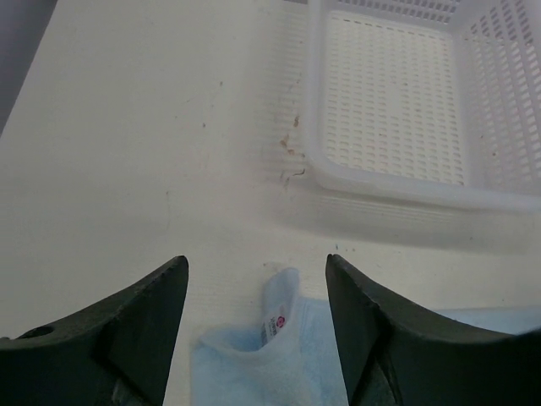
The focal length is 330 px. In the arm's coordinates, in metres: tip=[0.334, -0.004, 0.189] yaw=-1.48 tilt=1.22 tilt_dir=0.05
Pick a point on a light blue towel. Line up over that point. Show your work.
Light blue towel: at (281, 361)
Spot straight below the gripper: (244, 299)
Error right in the picture ≈ 0.027 m
Error up in the picture ≈ -0.050 m
Picture right, in the arm's axes = (cos(yaw), sin(yaw)) = (cos(-1.48), sin(-1.48)) = (0.091, -0.996)
Picture up, in the arm's axes = (-sin(yaw), cos(yaw)) = (0.996, 0.091)
Move = error right * picture right + error up * picture up = 0.027 * (0.091, -0.996) + (-0.050) * (0.996, 0.091) = (-0.047, -0.031) m
New position = tip + move = (0.334, -0.004) + (-0.047, -0.031) = (0.287, -0.035) m
Length of the move = sqrt((-0.047)^2 + (-0.031)^2) = 0.056 m
Lined up before moving (within 0.02 m)? 0.056 >= 0.02, so no
